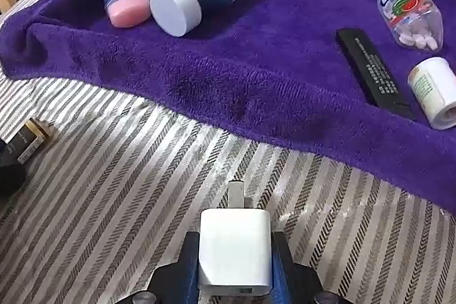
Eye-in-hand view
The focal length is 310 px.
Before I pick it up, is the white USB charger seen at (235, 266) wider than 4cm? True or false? false
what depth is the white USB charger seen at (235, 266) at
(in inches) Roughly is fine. 4in
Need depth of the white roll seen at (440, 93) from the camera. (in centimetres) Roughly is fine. 13cm
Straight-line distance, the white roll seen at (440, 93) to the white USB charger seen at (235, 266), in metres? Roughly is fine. 0.13m
